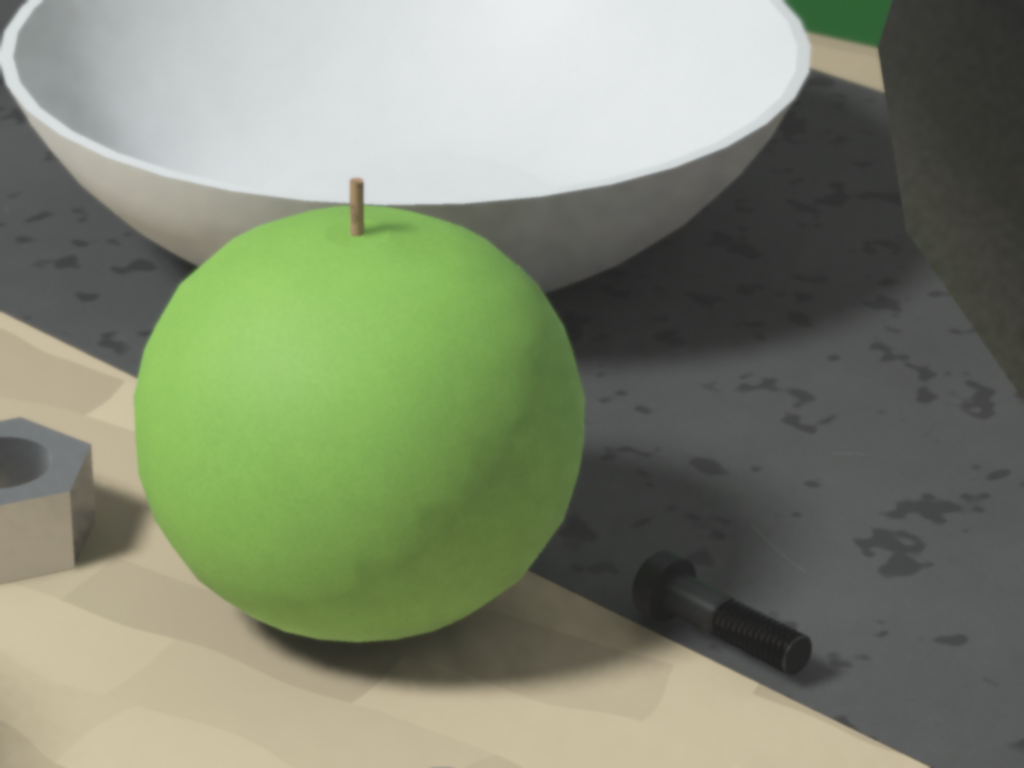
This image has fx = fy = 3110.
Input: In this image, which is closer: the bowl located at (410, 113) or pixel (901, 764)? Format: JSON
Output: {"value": "pixel (901, 764)"}
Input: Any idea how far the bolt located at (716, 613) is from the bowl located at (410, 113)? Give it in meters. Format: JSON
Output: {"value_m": 0.241}
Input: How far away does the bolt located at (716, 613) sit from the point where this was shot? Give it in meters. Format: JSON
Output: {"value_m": 0.561}
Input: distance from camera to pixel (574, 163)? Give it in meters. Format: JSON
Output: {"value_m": 0.747}
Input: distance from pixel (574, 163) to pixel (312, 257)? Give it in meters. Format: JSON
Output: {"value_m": 0.217}
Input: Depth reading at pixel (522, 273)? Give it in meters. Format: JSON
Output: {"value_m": 0.557}
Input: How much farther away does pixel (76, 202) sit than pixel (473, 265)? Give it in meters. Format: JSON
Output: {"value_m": 0.193}
